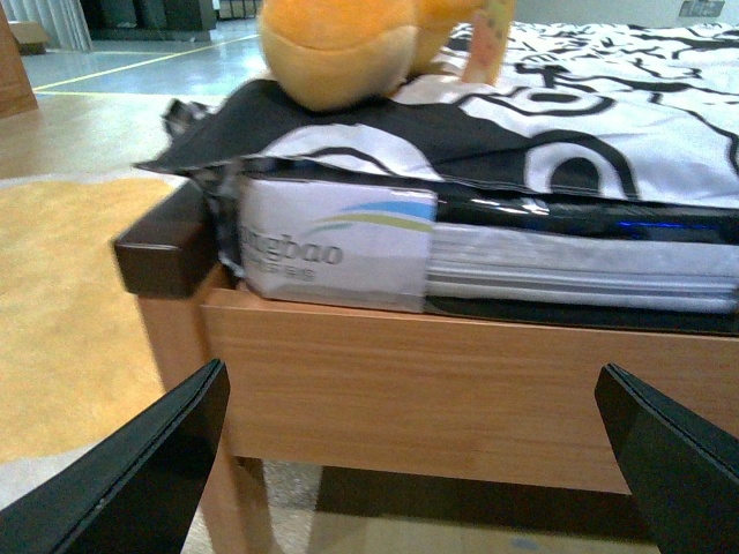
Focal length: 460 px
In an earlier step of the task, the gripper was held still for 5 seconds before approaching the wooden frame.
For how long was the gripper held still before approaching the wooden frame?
5 seconds
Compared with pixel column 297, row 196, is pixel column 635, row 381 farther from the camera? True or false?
false
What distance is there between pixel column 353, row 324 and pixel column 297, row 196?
about 8.5 cm
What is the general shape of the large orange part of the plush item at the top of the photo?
Rounded, like a ball
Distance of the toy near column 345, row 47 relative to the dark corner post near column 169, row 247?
about 14.9 cm
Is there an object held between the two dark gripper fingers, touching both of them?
No, nothing is held.
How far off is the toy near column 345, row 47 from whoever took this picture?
about 25.9 cm
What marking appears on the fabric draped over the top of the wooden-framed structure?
Bold black-and-white curved designs
